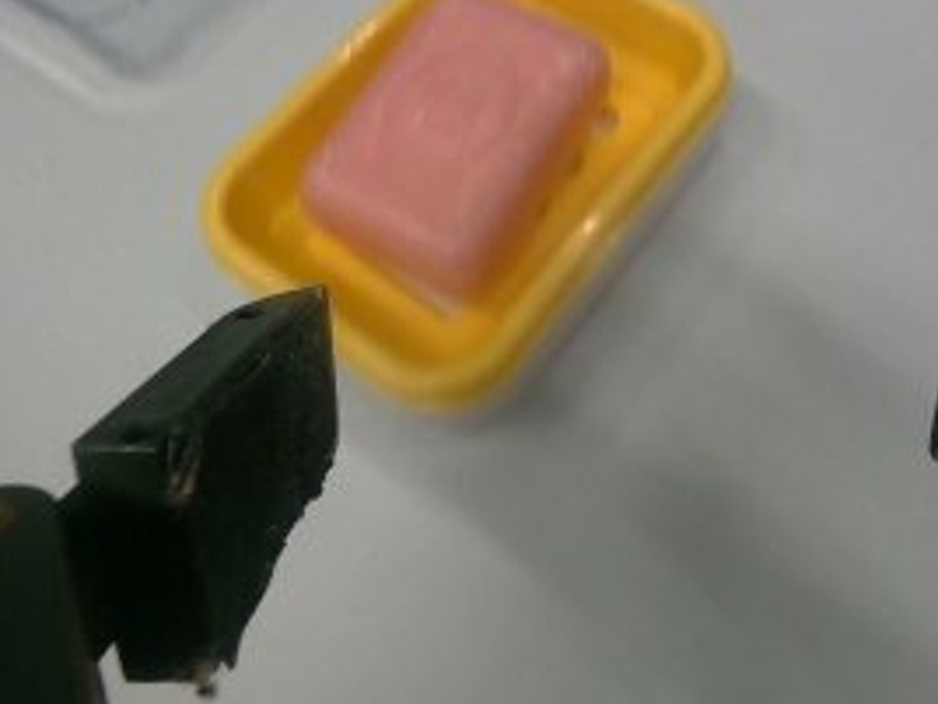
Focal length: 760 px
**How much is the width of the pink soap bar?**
5 centimeters

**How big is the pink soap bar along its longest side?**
8 centimeters

